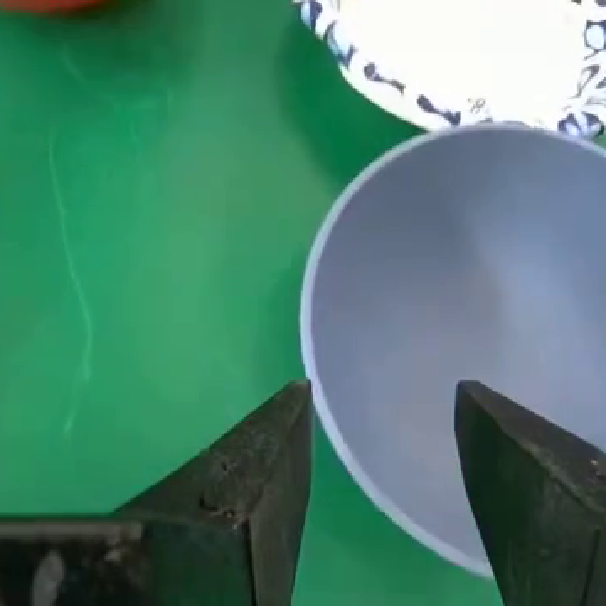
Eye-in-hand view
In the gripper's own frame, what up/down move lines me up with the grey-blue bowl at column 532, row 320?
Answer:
down: 2.8 cm
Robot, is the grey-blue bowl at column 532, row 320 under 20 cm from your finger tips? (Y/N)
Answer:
Y
